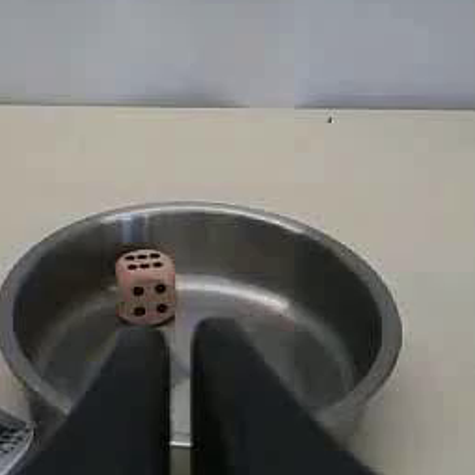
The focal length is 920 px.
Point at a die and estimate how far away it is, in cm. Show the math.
Location: (142, 269)
Endpoints: (118, 288), (174, 285)
Size in the image = √((174 − 118)² + (288 − 285)²) = 56 px
Physical size ≈ 2.8 cm
Depth = focal length × physical size / size in the image = 920 × 2.8 / 56 = 46.0 cm
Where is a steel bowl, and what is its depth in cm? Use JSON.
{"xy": [317, 310], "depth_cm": 45.6}
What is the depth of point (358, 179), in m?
0.608
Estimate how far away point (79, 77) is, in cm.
70.4
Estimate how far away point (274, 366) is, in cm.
43.7
